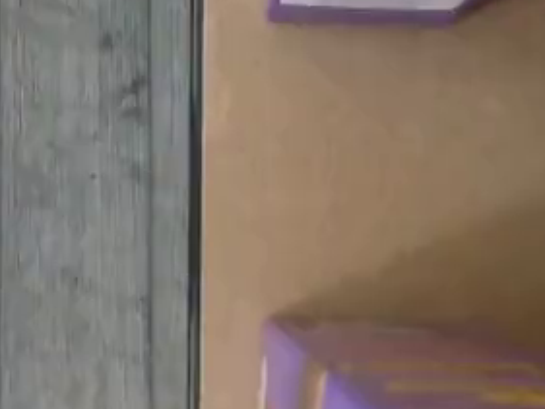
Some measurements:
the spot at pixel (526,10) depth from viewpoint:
30.6 cm
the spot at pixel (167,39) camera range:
37.0 cm
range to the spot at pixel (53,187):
36.6 cm
